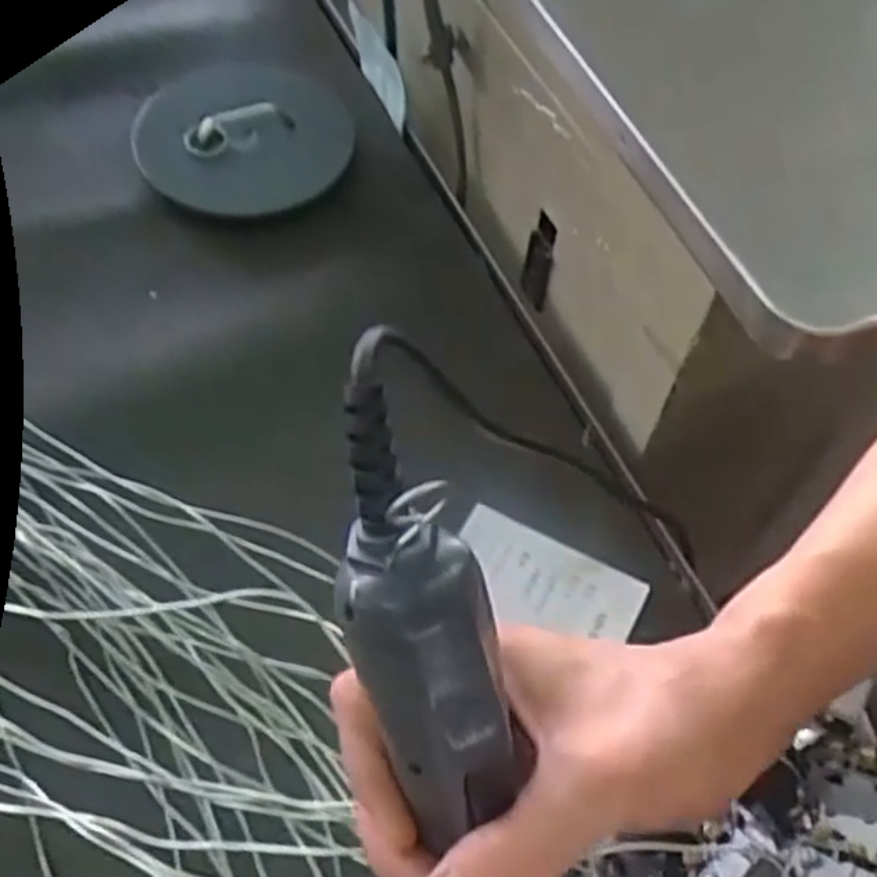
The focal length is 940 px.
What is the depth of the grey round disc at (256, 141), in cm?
65.9
